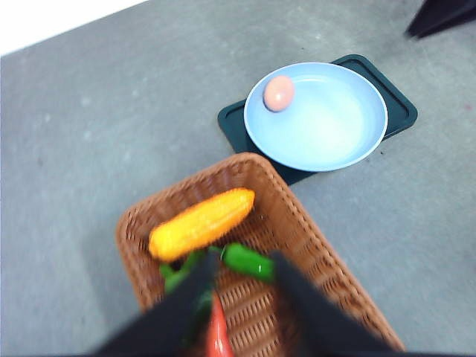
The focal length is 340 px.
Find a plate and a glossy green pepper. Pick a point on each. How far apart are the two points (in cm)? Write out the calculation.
Plate: at (332, 124), depth ≈ 51.3 cm
Glossy green pepper: at (242, 259), depth ≈ 37.5 cm
Difference in the image plane ≈ 21.9 cm
Depth difference = 51.3 - 37.5 = 13.8 cm
Distance = √(difference in the image plane² + depth difference²) = √(21.9² + 13.8²) = 25.9 cm
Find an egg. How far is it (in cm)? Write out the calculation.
Location: (278, 94)
Edges: (278, 76), (278, 111)
Size in pixels = 111 - 76 = 35 px
True size ≈ 5.3 cm
Distance from the camera = focal length · true size / size in pixels = 340 · 5.3 / 35 = 51.5 cm
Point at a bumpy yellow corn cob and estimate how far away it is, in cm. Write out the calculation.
Location: (204, 222)
Edges: (150, 250), (253, 199)
Size in pixels = √((253 - 150)² + (250 - 199)²) = 115 px
True size ≈ 13.3 cm
Distance from the camera = focal length · true size / size in pixels = 340 · 13.3 / 115 = 39.3 cm
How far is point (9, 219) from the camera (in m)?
0.468
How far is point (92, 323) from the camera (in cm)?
39.4
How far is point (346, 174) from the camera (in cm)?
47.4
